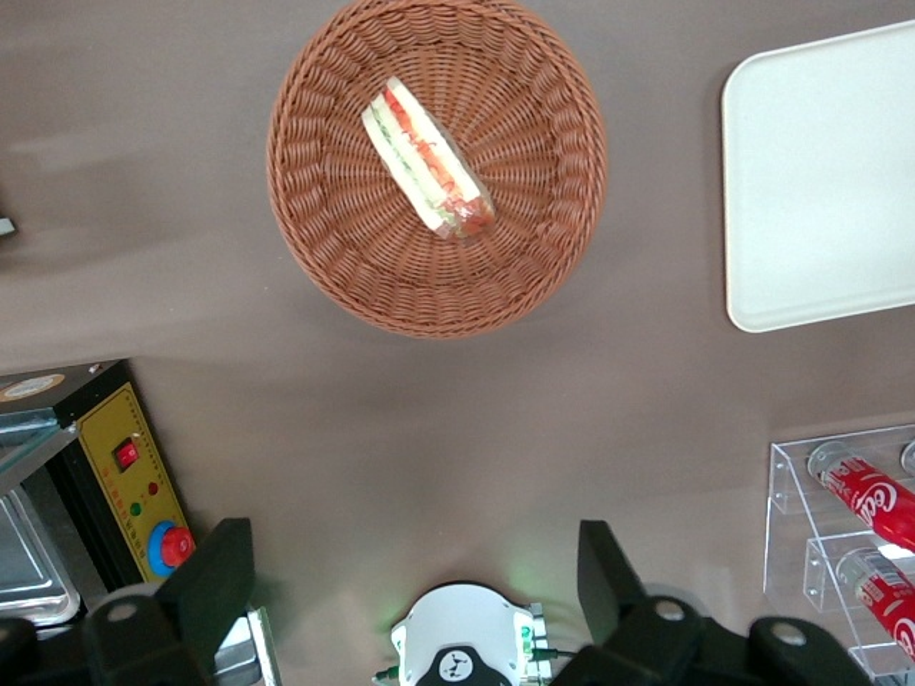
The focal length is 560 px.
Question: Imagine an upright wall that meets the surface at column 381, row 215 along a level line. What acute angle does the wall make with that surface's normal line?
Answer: 2°.

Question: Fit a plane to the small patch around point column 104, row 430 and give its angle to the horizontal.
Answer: 89°.

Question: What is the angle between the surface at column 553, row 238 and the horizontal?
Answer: 59°.

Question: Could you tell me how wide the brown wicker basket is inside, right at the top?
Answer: 27 cm.

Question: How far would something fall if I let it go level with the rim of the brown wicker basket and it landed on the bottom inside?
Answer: 4 cm.

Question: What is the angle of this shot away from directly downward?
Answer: 21°.

